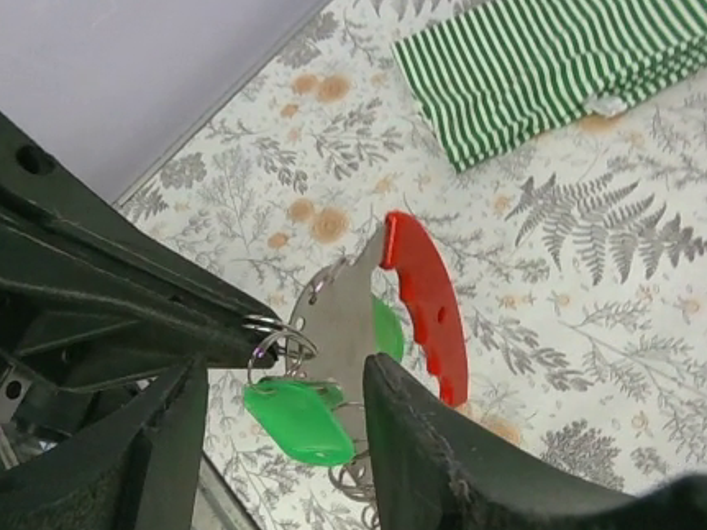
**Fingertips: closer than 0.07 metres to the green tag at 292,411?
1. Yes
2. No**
1. Yes

